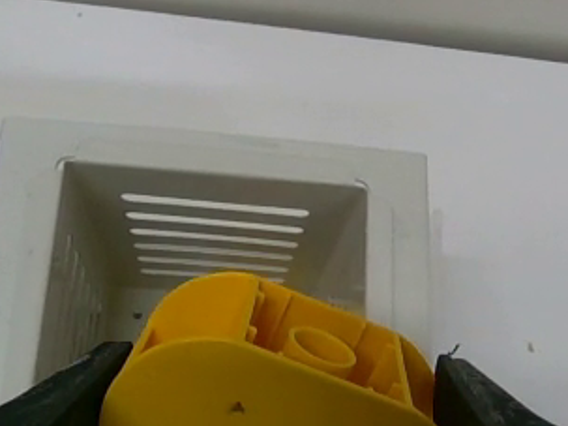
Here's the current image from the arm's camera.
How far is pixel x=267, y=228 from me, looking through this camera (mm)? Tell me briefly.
That's 212 mm.
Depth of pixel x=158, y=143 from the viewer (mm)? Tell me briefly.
About 185 mm from the camera.
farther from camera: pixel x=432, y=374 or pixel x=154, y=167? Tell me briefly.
My answer is pixel x=154, y=167.
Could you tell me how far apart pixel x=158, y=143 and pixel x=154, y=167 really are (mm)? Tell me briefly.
Looks like 6 mm.
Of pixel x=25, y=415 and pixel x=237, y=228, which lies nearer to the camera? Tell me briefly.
pixel x=25, y=415
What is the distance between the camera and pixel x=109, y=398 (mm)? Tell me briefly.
I'd estimate 116 mm.
